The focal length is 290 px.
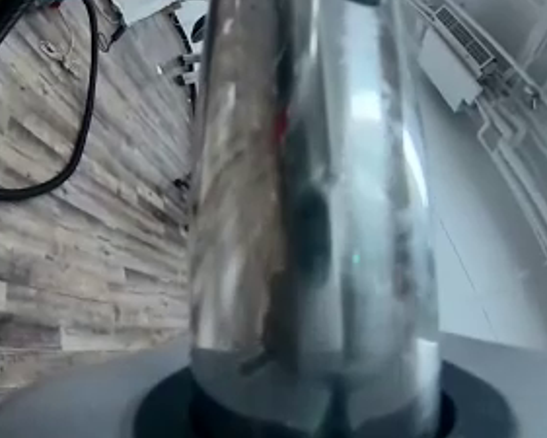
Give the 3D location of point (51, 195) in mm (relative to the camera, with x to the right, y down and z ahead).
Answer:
(-909, -67, 1079)

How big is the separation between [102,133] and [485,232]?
10.435 ft

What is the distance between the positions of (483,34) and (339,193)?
3.032 meters

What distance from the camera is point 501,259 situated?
2304mm

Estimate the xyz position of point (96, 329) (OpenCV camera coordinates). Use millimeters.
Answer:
(-726, 469, 1131)

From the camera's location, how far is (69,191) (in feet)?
3.904

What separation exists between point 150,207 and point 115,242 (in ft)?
1.685

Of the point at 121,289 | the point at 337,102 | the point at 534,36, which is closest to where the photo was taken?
the point at 337,102

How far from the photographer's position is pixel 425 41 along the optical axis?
8.756 feet

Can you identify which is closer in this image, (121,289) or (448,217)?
(121,289)

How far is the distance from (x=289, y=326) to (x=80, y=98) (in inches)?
70.50

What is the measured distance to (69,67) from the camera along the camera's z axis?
1278 mm

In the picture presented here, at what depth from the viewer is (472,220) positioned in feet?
8.115

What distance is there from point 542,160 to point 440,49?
156.7 cm

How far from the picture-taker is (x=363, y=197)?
60 mm

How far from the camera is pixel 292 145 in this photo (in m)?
0.060

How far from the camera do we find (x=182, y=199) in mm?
2524

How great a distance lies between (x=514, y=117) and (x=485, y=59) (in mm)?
614

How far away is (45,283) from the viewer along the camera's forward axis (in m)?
0.946

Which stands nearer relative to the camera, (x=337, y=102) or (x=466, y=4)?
(x=337, y=102)

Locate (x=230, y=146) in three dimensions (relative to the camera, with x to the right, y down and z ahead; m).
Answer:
(-0.010, -0.016, 0.064)

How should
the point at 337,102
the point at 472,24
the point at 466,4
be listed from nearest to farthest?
the point at 337,102 < the point at 472,24 < the point at 466,4

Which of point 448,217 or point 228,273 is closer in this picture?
point 228,273
